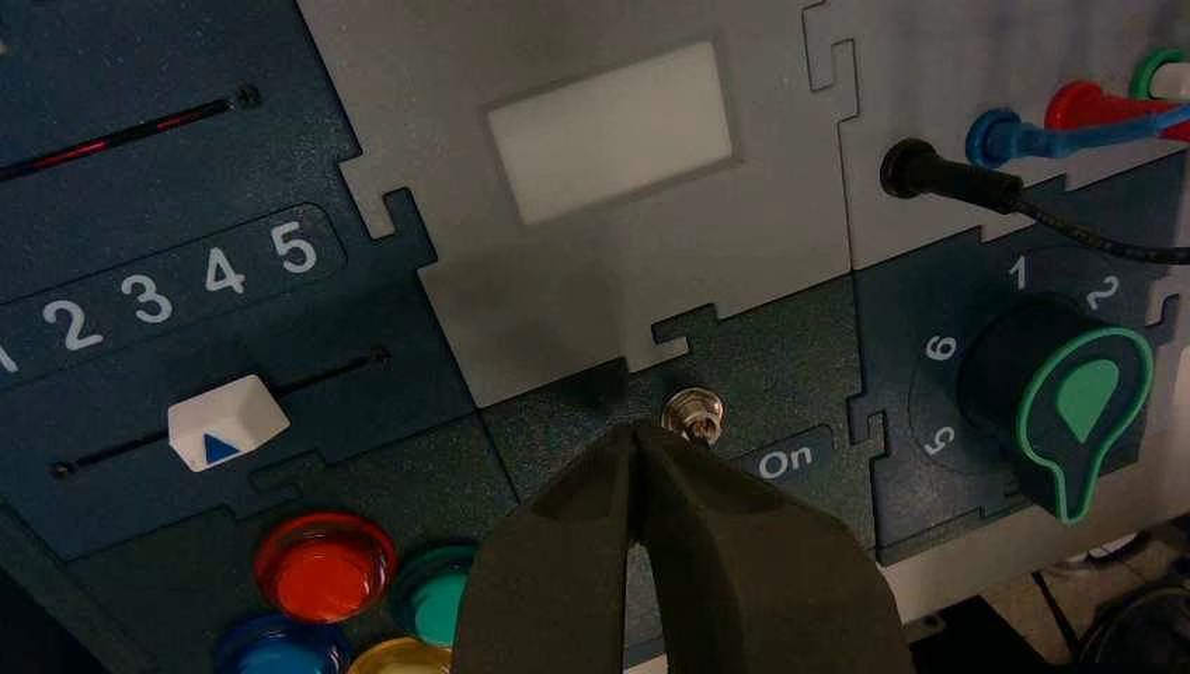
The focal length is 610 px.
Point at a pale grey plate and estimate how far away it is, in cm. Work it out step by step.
Position in the image: (612, 128)
Edges: (358, 202), (842, 202)
Apparent size = 842 - 358 = 484 px
Actual size: about 10.9 cm
Depth = focal length * actual size / apparent size = 610 * 10.9 / 484 = 13.7 cm
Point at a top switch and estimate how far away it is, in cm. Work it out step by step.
Position in the image: (693, 414)
Edges: (666, 404), (724, 422)
Apparent size = sqrt((724 - 666)^2 + (422 - 404)^2) = 61 px
Actual size: about 1.6 cm
Depth = focal length * actual size / apparent size = 610 * 1.6 / 61 = 16.0 cm
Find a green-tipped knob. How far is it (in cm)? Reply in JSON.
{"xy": [1078, 409], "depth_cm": 16.0}
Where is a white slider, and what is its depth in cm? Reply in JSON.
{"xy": [223, 420], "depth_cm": 11.6}
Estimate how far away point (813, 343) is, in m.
0.158
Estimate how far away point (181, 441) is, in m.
0.116
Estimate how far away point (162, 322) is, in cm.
12.0
